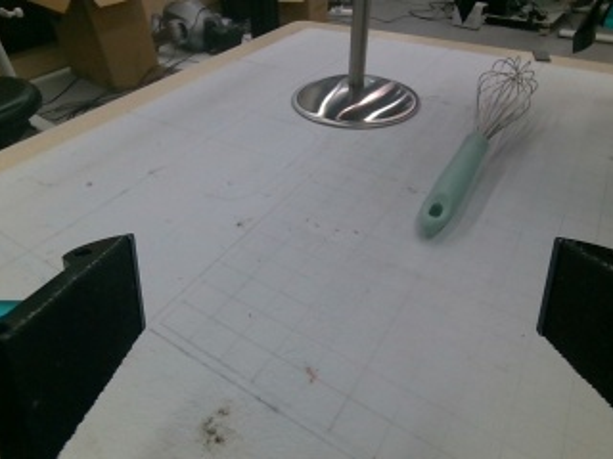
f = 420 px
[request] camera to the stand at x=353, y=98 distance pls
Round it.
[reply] 47 centimetres
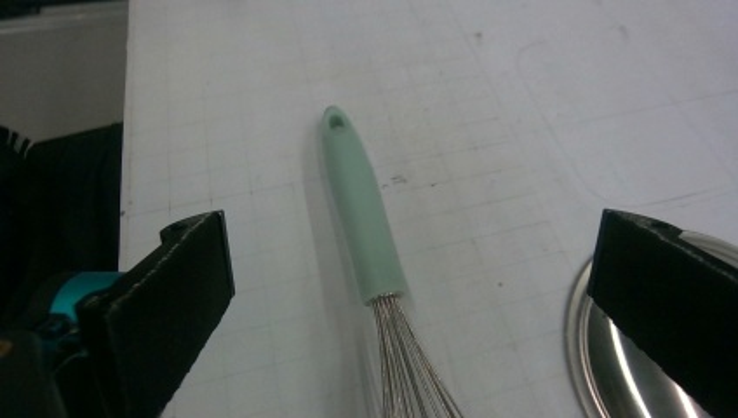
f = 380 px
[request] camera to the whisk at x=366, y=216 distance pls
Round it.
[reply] 20 centimetres
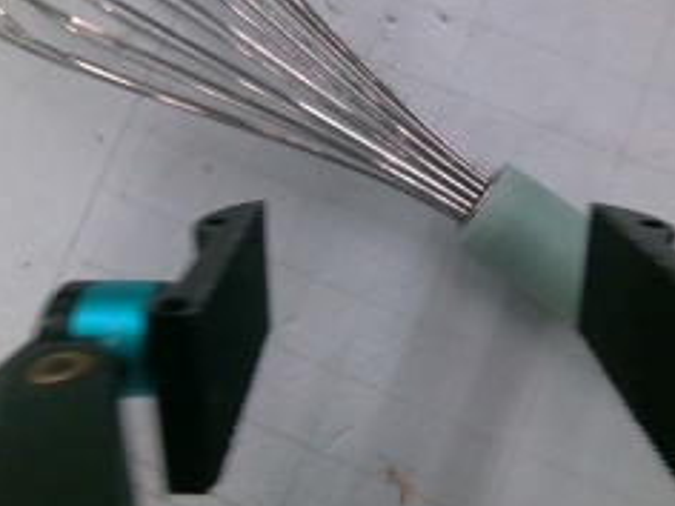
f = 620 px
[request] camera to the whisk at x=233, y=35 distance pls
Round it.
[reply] 17 centimetres
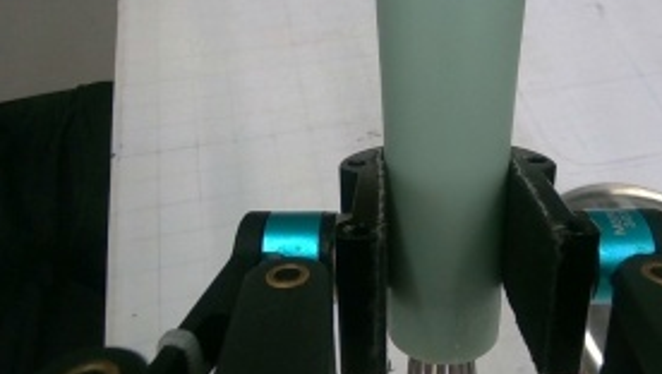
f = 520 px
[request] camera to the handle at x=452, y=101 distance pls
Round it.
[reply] 8 centimetres
